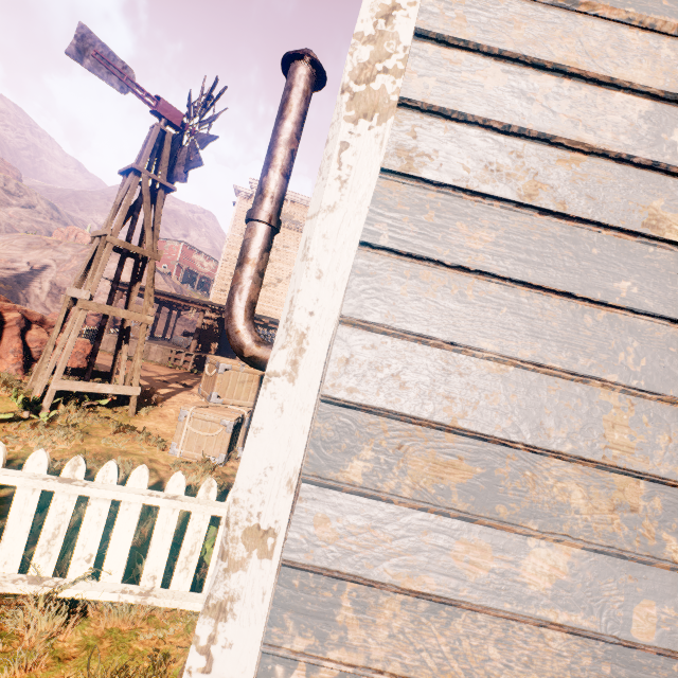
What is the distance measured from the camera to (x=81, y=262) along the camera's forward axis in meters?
31.9

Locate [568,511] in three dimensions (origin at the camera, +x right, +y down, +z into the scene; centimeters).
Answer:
(60, 45, 89)

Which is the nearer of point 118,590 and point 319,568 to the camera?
point 319,568

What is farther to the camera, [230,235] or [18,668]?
[230,235]

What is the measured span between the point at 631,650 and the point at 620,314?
88 centimetres

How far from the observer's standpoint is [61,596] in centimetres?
246

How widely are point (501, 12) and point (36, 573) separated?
13.6 ft

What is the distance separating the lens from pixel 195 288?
171ft

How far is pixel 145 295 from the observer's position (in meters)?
7.75

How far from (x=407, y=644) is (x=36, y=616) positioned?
9.38 feet

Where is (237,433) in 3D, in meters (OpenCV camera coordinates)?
(-1.99, 1.86, 6.67)

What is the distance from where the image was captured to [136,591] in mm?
2600

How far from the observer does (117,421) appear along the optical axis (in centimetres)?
691

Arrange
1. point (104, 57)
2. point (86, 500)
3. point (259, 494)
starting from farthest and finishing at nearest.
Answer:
point (104, 57) > point (86, 500) > point (259, 494)

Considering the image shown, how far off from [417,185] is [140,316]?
8.10 meters

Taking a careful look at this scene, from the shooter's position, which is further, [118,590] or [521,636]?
[118,590]

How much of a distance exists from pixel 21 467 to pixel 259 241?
5.17 m

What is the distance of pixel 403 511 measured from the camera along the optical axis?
0.89 m

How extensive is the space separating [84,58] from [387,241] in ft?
31.2

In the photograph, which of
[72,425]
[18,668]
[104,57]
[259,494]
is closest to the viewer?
[259,494]

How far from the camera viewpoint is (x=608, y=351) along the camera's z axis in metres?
0.92

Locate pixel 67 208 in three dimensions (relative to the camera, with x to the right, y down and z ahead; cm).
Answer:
(-6162, -2967, 7688)

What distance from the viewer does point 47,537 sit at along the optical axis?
8.35ft
